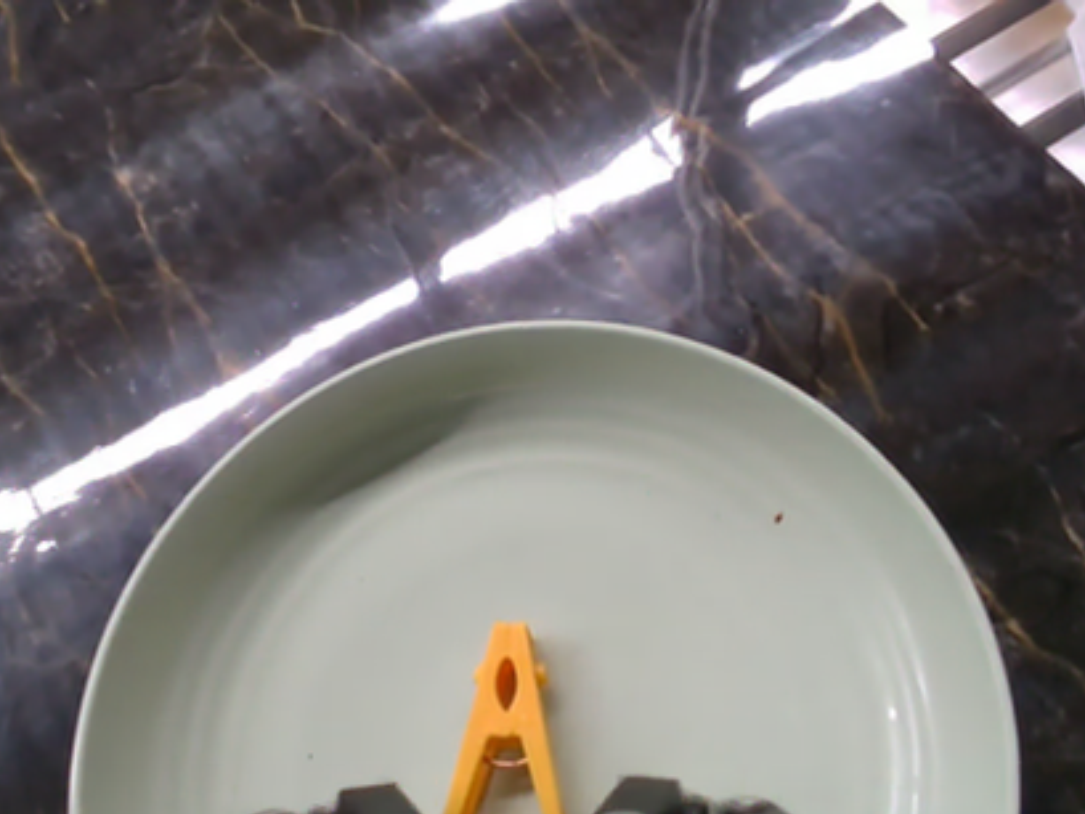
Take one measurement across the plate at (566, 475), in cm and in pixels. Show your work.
Physical size ≈ 19.1 cm
Edge pixels: (121, 601), (995, 649)
Size in pixels = sqrt((995 - 121)^2 + (649 - 601)^2) = 875 px
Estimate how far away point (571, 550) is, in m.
0.294
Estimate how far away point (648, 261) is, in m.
0.332
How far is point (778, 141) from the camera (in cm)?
34.2
